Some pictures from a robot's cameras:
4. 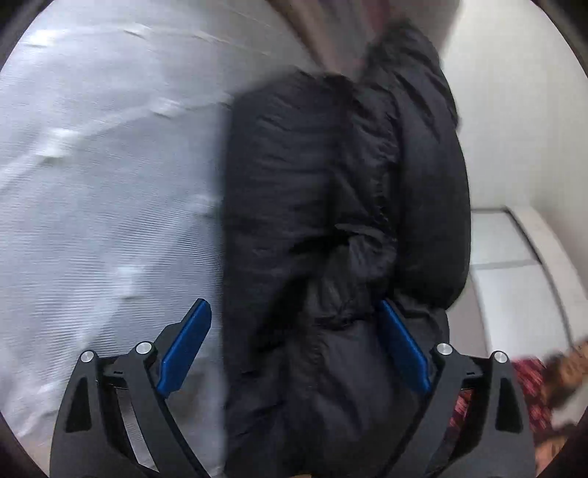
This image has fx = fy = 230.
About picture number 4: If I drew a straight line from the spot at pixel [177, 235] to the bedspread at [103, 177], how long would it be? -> 6.5cm
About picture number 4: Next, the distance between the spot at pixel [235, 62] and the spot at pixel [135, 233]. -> 22.6cm
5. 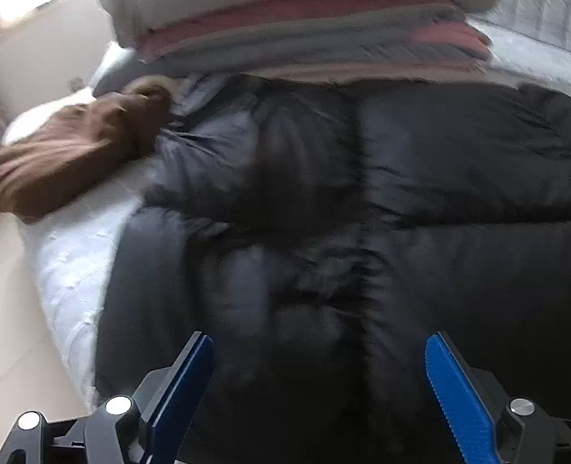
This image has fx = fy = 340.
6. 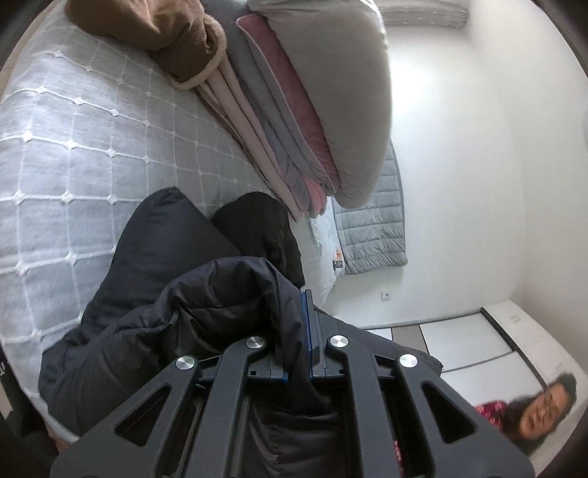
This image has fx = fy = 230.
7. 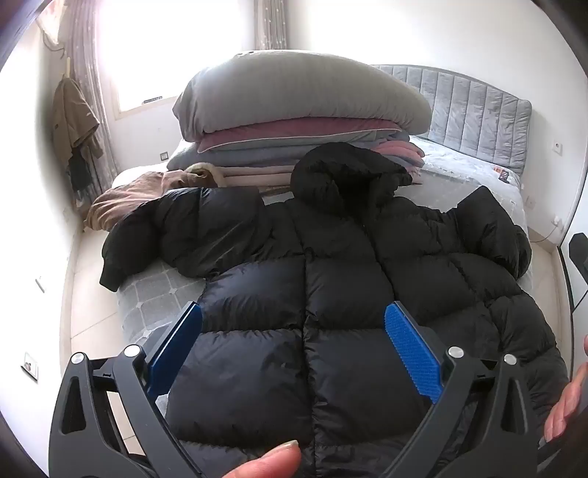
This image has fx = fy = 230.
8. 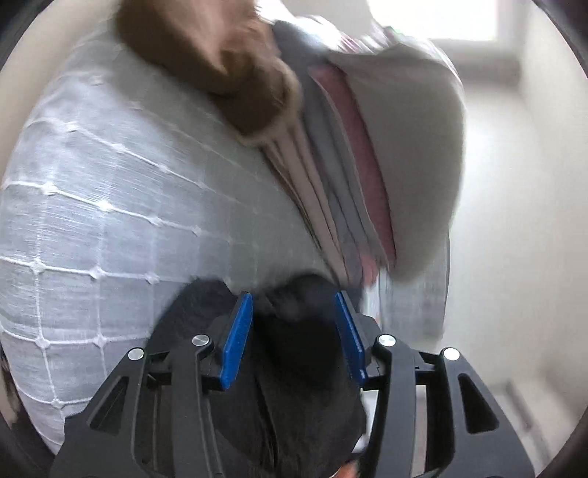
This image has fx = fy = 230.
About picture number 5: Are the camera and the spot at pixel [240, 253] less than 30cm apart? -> yes
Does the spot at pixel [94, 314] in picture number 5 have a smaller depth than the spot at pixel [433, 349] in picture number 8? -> yes
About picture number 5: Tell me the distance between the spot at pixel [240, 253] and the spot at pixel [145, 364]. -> 8.5cm
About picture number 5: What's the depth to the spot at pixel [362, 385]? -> 14.3cm
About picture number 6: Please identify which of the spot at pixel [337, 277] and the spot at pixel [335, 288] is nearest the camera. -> the spot at pixel [337, 277]
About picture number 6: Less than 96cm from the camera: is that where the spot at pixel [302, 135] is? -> yes
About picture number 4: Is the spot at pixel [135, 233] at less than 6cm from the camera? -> no
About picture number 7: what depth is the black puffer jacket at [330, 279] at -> 30.5cm
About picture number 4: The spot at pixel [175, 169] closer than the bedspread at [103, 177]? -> no
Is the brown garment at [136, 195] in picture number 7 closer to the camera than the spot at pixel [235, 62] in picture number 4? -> no
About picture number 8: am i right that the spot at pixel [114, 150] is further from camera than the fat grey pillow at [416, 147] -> no
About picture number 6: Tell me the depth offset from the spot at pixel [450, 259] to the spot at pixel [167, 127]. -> -147.3cm
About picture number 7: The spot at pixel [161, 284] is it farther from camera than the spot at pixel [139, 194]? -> no
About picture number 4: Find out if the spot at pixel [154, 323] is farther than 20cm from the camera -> no
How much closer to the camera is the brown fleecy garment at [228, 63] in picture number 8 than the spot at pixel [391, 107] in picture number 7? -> 36.3cm
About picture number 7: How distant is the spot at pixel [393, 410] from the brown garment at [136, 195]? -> 81.9cm
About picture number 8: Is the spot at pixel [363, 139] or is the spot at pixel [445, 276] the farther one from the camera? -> the spot at pixel [445, 276]
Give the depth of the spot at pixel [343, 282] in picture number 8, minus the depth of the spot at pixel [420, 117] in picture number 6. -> -84.5cm
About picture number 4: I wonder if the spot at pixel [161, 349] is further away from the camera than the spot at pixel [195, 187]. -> no
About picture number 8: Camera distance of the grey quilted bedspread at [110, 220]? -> 18.9cm
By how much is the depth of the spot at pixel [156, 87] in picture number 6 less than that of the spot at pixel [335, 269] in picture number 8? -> 49.0cm
